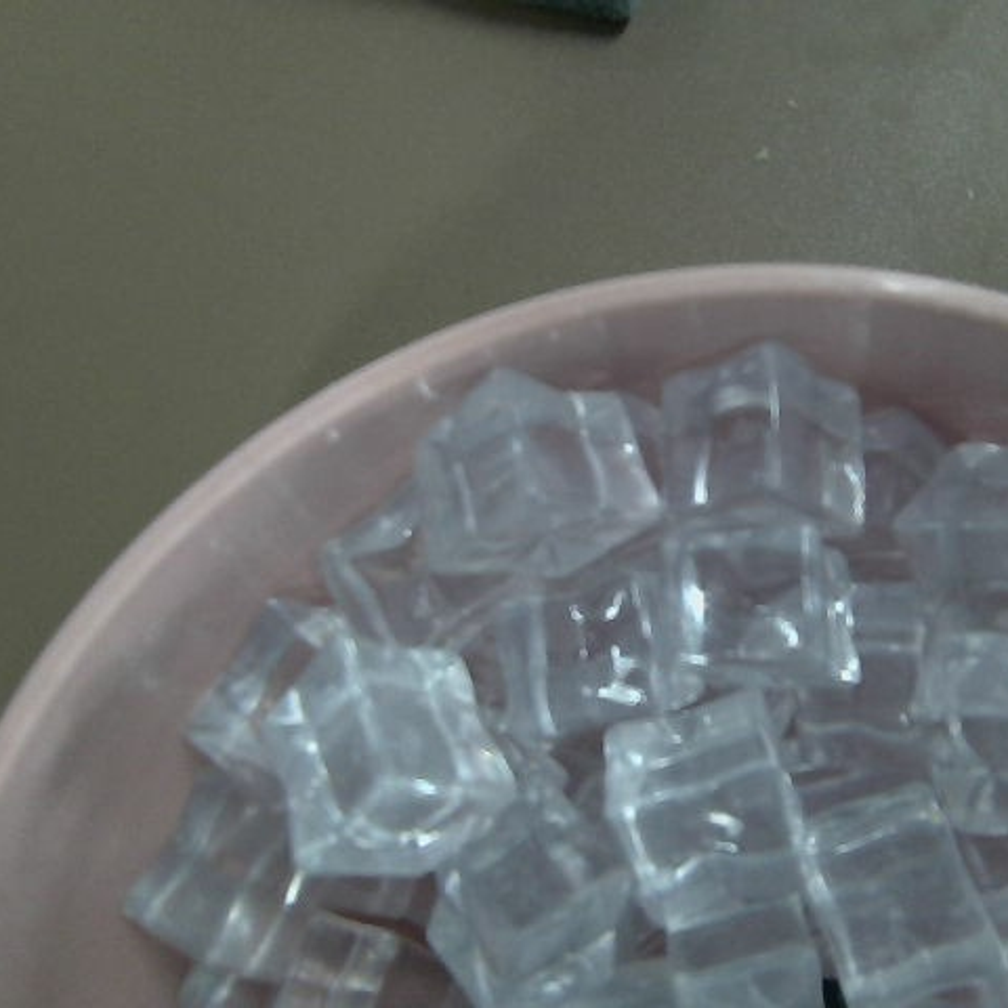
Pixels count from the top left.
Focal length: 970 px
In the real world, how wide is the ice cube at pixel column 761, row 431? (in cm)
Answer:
roughly 2.7 centimetres
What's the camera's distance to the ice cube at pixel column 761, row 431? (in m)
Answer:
Roughly 0.130 metres.
